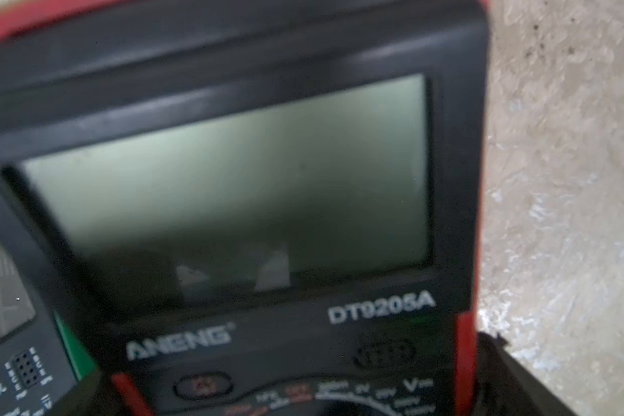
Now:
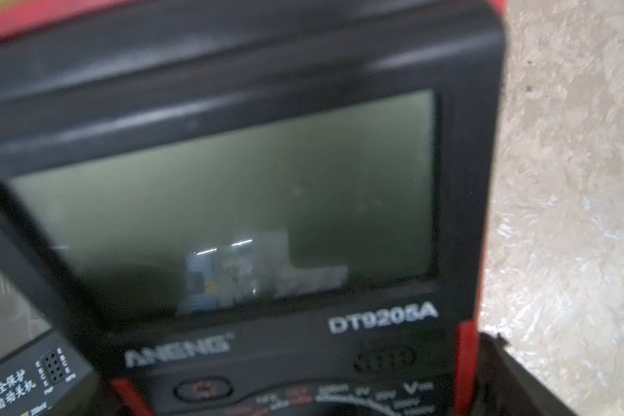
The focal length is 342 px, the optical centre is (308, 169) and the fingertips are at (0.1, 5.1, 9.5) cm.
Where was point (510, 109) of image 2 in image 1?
[548, 74]
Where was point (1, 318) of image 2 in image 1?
out of view
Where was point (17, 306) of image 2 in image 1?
out of view
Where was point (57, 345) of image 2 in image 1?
[30, 344]
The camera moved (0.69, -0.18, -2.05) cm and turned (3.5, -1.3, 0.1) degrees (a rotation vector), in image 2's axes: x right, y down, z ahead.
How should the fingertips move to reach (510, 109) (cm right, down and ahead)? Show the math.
Match in image 1: (548, 74)
Lens distortion: small
Without the rotation = (548, 74) rotated by (-3.5, 1.3, -0.1) degrees = (556, 94)
Disparity in x = 556 − 510 = 46 px
Pixels from centre = 556 − 308 = 248 px
Depth = (focal length × move right − pixels from centre × move ahead) ÷ disparity = (342 × 0.69 − 248 × (-2.05)) ÷ 46 = (235.98 − (-508.4)) ÷ 46 = 744.38 ÷ 46 = 16.2 cm
Right of the camera = (x − centre x) × depth ÷ focal length = (510 − 308) × 16.2 ÷ 342 = 9.6 cm
Down from the camera = (y − centre y) × depth ÷ focal length = (109 − 169) × 16.2 ÷ 342 = -2.8 cm
Offset = (right, down, depth) − fingertips = (9.6, -2.8, 16.2) − (0.1, 5.1, 9.5) = (9.5, -7.9, 6.7) cm
If I closed now, would that point be between the fingertips? no
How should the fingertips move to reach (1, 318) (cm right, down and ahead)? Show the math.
Match in image 1: out of view, so can't triangulate
Estimated depth ≈ 14.9 cm
Right of the camera ≈ -13.4 cm
Down from the camera ≈ 6.1 cm
Offset = (right, down, depth) − fingertips = (-13.4, 6.1, 14.9) − (0.1, 5.1, 9.5) = (-13.5, 1.0, 5.4) cm
If I closed now, would that point be between the fingertips? no
